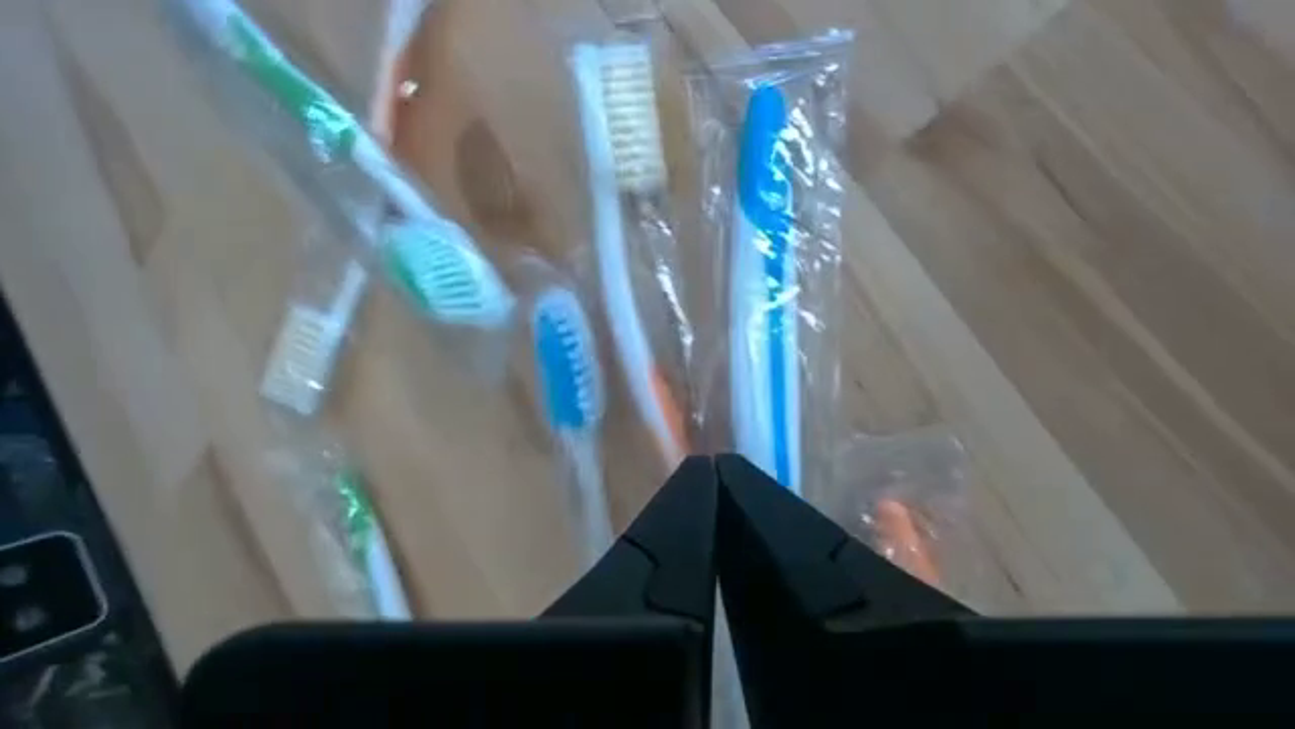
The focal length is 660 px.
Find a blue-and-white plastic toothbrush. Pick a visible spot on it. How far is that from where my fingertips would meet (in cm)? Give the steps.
Where the fingertips would meet: at (723, 475), depth ≈ 10.9 cm
Blue-and-white plastic toothbrush: at (761, 292), depth ≈ 12.5 cm
Ahead = object depth - fingertip depth = 12.5 - 10.9 = 1.6 cm
Right of the fingertips ≈ 0.9 cm
Down from the fingertips ≈ -3.2 cm
Distance = sqrt(ahead^2 + right^2 + down^2) = sqrt(1.6^2 + 0.9^2 + (-3.2)^2) = 3.7 cm
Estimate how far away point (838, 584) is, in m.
0.063
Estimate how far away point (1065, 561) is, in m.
0.108
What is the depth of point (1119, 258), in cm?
10.0
